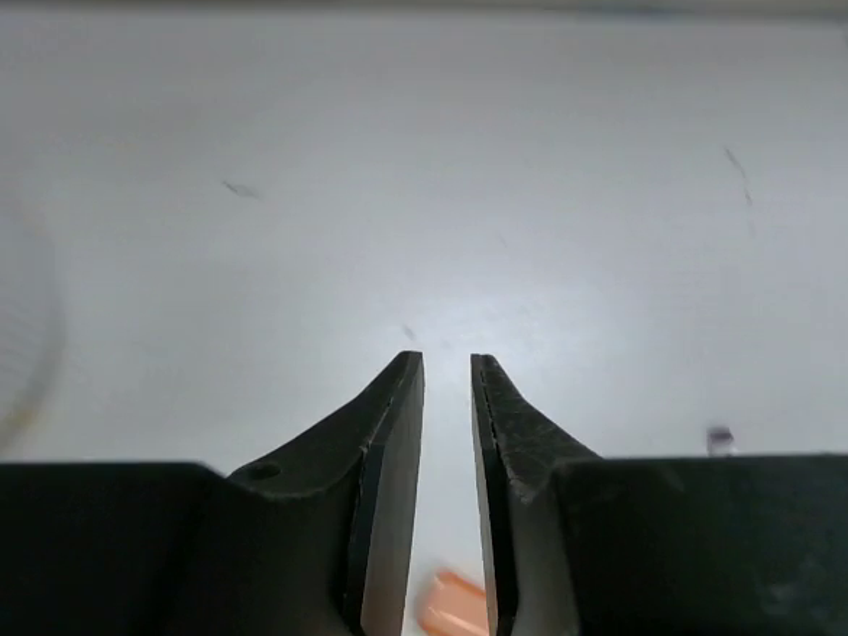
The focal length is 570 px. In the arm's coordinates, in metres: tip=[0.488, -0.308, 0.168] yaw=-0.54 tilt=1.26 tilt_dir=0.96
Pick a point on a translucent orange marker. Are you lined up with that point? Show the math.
Translucent orange marker: pixel (452, 616)
Spot straight below the gripper: (389, 438)
Offset right in the picture ~ 0.032 m
Offset up in the picture ~ -0.080 m
Picture right, in the arm's axes = (cos(yaw), sin(yaw)) = (cos(-0.54), sin(-0.54)) = (0.858, -0.514)
Picture up, in the arm's axes = (-sin(yaw), cos(yaw)) = (0.514, 0.858)
Move = offset right * picture right + offset up * picture up = 0.032 * (0.858, -0.514) + (-0.080) * (0.514, 0.858) = (-0.014, -0.085) m
New position = tip + move = (0.488, -0.308) + (-0.014, -0.085) = (0.474, -0.393) m
Length of the move = sqrt((-0.014)**2 + (-0.085)**2) = 0.086 m
Lined up (within 0.02 m)? 0.086 >= 0.02, so no
